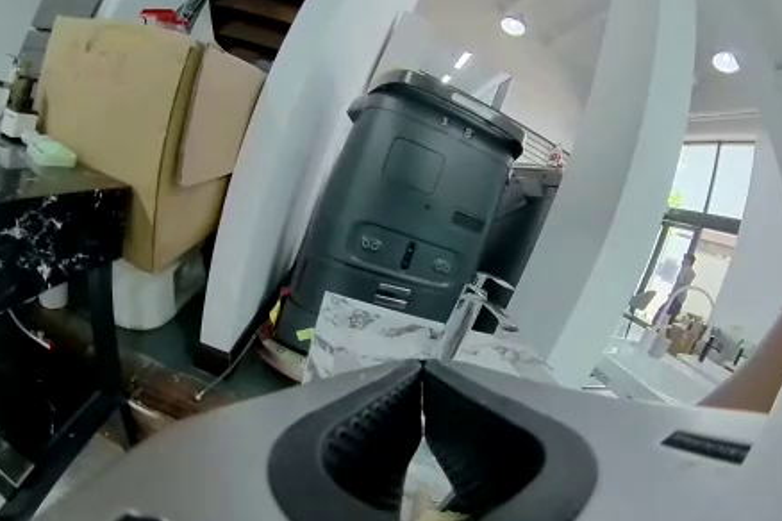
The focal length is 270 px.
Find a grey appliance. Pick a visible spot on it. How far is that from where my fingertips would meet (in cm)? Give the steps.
Where the fingertips would meet: at (437, 351), depth ≈ 11.0 cm
Grey appliance: at (409, 215), depth ≈ 76.4 cm
Forward = object depth - fingertip depth = 76.4 - 11.0 = 65.4 cm
Right of the fingertips ≈ -3.3 cm
Down from the fingertips ≈ -8.9 cm
Straight-line distance = √(forward² + right² + down²) = √(65.4² + (-3.3)² + (-8.9)²) = 66.1 cm
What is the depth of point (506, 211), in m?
1.168
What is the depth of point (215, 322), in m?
0.637
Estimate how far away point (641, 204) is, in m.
0.559
